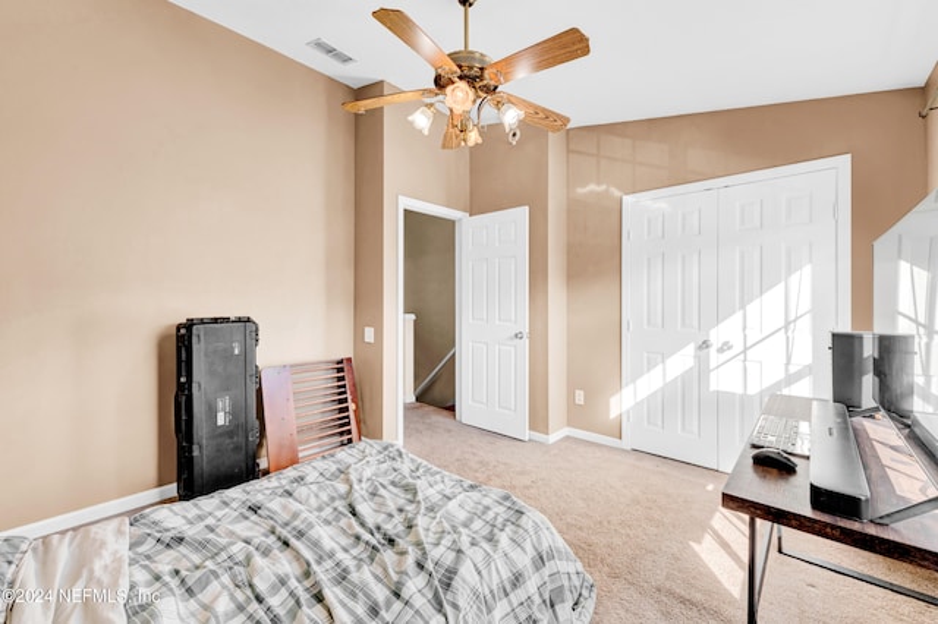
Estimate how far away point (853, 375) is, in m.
2.152
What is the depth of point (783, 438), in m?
1.781
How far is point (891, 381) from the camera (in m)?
1.673
